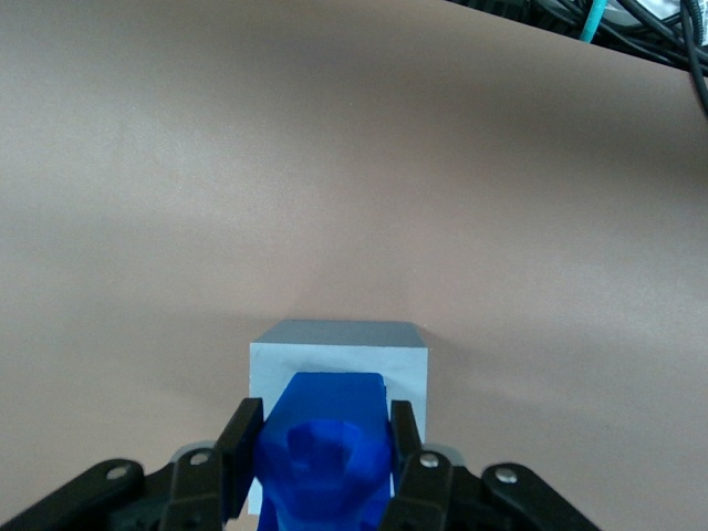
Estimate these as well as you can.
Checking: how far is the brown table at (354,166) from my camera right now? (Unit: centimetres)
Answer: 28.9
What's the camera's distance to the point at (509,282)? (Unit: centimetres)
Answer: 28.9
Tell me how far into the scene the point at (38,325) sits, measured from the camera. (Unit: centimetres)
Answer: 29.6
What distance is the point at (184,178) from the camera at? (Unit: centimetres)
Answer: 29.1
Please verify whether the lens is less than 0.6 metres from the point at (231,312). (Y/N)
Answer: Y
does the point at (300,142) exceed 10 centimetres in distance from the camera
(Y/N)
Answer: Y
